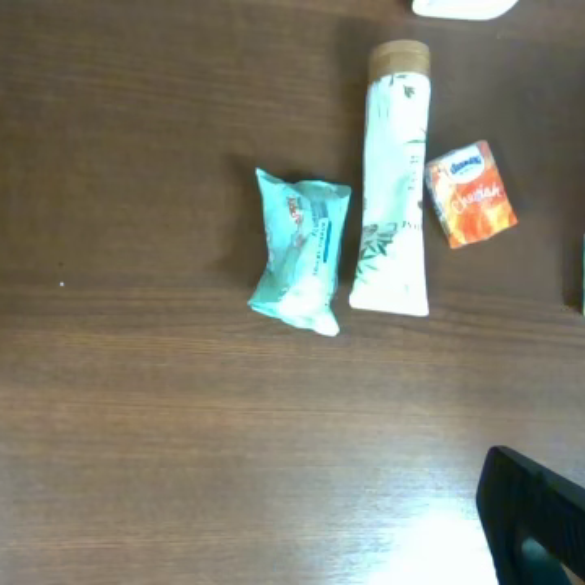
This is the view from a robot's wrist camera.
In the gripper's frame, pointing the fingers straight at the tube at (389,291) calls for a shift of 5.0 inches right and 4.1 inches down.
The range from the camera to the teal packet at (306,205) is 15.3 inches.
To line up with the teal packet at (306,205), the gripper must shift right.
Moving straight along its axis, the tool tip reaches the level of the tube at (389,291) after 11.4 inches.
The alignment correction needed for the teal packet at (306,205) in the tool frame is 2.4 inches right and 1.6 inches down.
